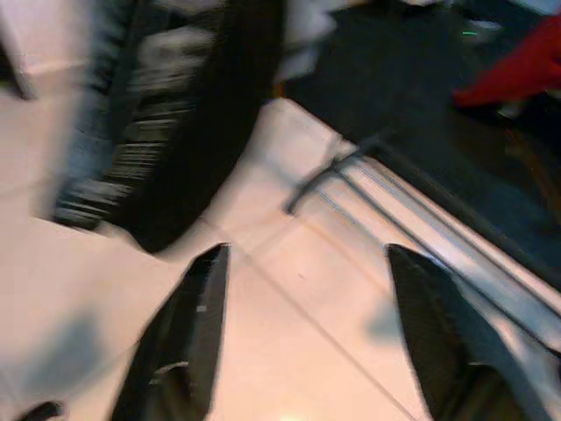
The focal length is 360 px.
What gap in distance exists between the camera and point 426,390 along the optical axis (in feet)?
0.263

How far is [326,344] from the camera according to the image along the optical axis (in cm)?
84.5

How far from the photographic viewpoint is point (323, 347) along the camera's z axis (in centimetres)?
84.0

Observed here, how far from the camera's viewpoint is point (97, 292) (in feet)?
2.698

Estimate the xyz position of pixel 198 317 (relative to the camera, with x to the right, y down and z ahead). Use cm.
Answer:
(-1.8, 2.5, 7.7)

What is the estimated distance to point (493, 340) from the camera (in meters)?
0.071

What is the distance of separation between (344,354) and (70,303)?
0.645m

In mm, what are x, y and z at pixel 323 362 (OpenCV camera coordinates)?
(102, 373, 821)

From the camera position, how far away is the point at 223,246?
109mm

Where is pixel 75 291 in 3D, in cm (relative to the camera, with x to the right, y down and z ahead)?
(-47.4, 20.7, 81.7)

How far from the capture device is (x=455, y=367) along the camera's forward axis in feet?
0.228

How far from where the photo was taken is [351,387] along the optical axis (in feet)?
2.632

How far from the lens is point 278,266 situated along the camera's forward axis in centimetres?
93.9

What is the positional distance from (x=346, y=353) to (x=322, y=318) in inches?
3.80

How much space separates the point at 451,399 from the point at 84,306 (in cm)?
90.1

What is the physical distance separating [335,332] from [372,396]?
15.8 cm

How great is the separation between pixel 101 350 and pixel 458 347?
0.877 meters
